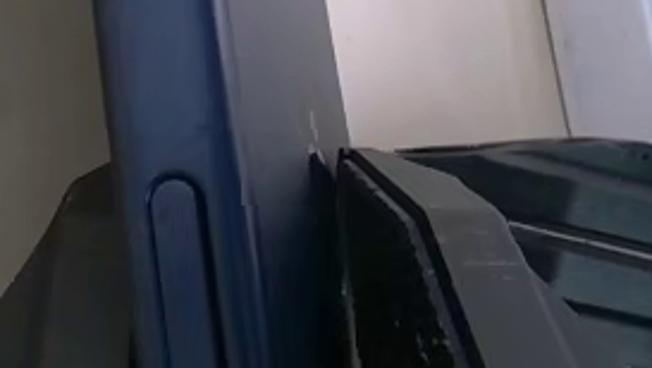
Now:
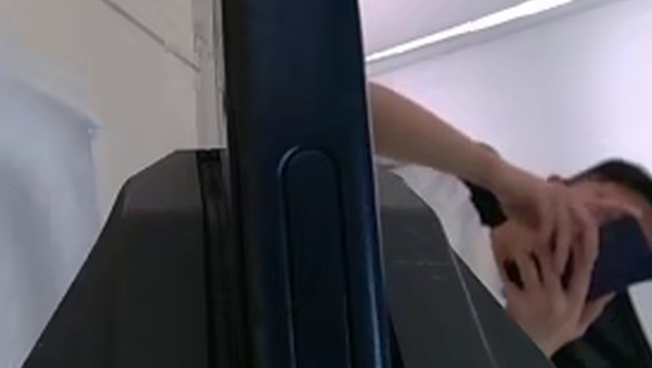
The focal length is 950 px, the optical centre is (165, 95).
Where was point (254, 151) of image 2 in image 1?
on the gripper
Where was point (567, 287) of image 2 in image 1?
out of view
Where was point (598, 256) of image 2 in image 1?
out of view
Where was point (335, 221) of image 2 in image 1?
on the gripper
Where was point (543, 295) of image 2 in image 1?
out of view
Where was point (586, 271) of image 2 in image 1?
out of view
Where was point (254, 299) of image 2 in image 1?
on the gripper
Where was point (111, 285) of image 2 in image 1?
on the gripper
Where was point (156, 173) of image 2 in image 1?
on the gripper
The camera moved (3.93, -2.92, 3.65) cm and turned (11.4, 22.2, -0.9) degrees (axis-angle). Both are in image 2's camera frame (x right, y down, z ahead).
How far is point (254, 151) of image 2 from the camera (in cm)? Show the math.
In image 1: it moves with the camera, so can't triangulate
Depth ≈ 6.6 cm
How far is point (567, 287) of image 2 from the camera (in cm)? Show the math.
In image 1: out of view, so can't triangulate
Depth ≈ 89.9 cm
